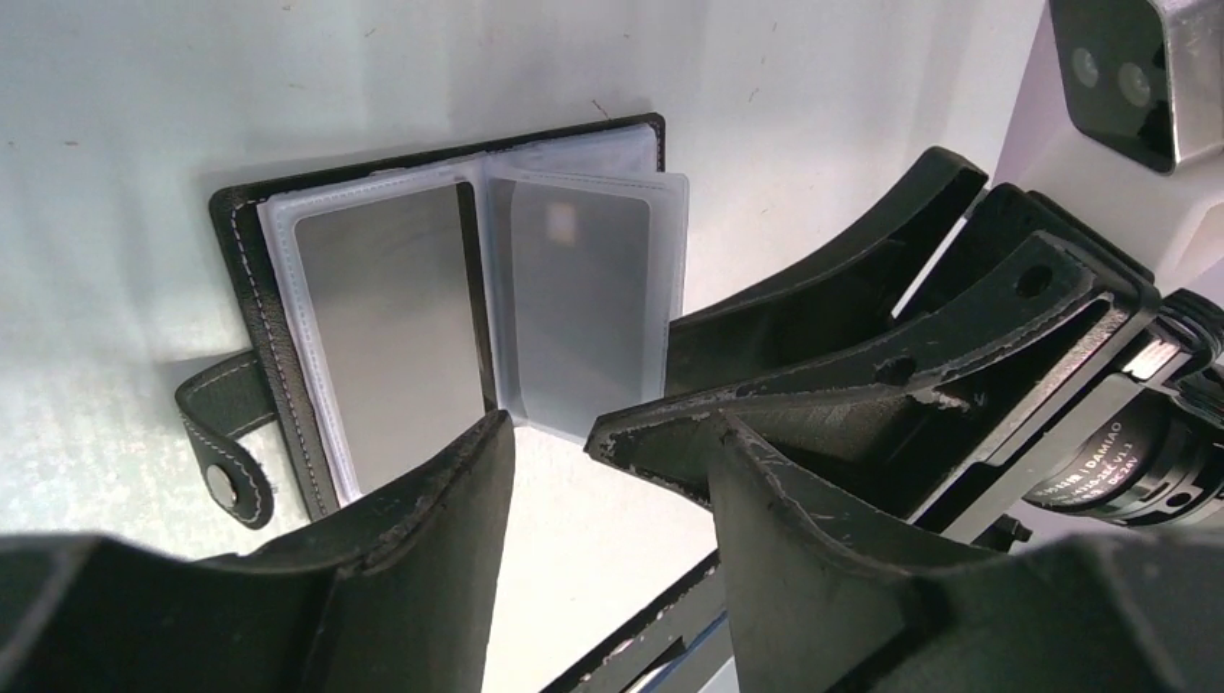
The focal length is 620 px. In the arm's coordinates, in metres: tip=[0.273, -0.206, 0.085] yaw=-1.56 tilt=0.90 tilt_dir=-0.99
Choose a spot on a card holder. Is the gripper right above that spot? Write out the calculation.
Card holder: pixel (456, 277)
Spot straight below the gripper: (433, 334)
Gap right in the image: about 0.010 m
Gap up in the image: about 0.016 m
Image right, in the arm's axes = (cos(yaw), sin(yaw)) = (cos(-1.56), sin(-1.56)) = (0.011, -1.000)
Image up, in the arm's axes = (-sin(yaw), cos(yaw)) = (1.000, 0.011)
Move = gap right * image right + gap up * image up = 0.010 * (0.011, -1.000) + 0.016 * (1.000, 0.011) = (0.016, -0.010) m
Target = tip + move = (0.273, -0.206) + (0.016, -0.010) = (0.289, -0.216) m
Length of the move = sqrt(0.016^2 + (-0.010)^2) = 0.019 m
Lined up (within 0.02 m)? 0.019 < 0.02, so yes
